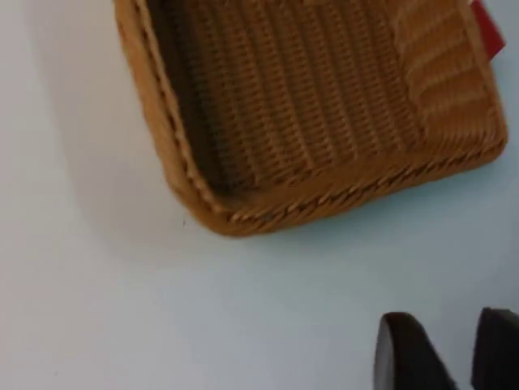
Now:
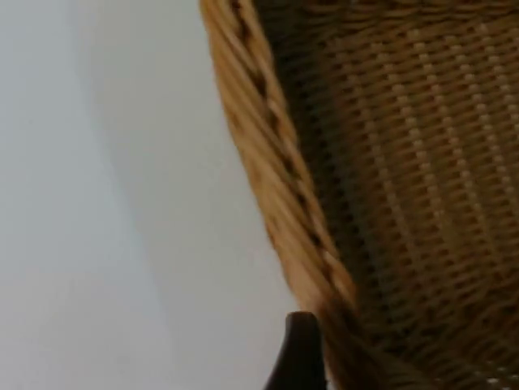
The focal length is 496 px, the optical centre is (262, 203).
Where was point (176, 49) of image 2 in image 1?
[90, 12]
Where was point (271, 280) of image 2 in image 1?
[154, 157]
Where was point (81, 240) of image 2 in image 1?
[25, 118]
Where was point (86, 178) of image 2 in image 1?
[29, 82]
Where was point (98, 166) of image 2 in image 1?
[37, 76]
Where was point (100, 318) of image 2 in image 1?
[37, 164]
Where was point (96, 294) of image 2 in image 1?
[34, 151]
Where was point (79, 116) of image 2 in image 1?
[25, 45]
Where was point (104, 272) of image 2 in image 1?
[39, 139]
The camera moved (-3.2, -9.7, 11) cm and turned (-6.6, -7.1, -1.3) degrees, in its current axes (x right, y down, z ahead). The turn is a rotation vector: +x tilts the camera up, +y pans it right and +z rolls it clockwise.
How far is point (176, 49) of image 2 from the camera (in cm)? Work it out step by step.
In image 1: (90, 12)
Lens distortion: small
Without the rotation = (90, 12) rotated by (6.6, 7.1, 1.3) degrees = (154, -52)
Shift in y = -52 - 49 = -101 px
Pixels from centre = -52 - 203 = -255 px
Depth = (focal length · move down - pixels from centre · move ahead) / shift = (496 · (-9.7) - (-255) · 11) / (-101) = (-4811.2 - (-2805)) / (-101) = -2006.2 / (-101) = 19.9 cm
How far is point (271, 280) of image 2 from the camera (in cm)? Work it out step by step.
In image 1: (154, 157)
Lens distortion: small
Without the rotation = (154, 157) rotated by (6.6, 7.1, 1.3) degrees = (217, 98)
Shift in y = 98 - 280 = -182 px
Pixels from centre = 98 - 203 = -105 px
Depth = (focal length · move down - pixels from centre · move ahead) / shift = (496 · (-9.7) - (-105) · 11) / (-182) = (-4811.2 - (-1155)) / (-182) = -3656.2 / (-182) = 20.1 cm
